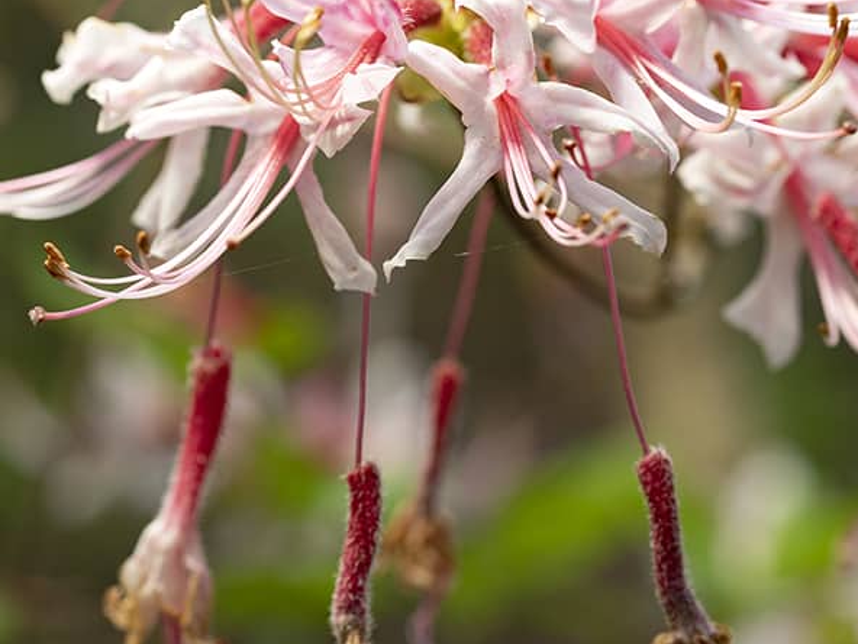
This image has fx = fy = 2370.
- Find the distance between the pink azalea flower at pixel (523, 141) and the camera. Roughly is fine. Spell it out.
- Two hundred eighteen millimetres
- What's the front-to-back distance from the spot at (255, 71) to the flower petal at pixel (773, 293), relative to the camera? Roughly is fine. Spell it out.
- Forty-seven millimetres
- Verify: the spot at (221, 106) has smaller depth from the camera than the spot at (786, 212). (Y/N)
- Y
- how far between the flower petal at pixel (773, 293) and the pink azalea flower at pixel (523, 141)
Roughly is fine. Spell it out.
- Fifty-five millimetres
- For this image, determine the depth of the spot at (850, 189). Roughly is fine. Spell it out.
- Two hundred fifty-two millimetres
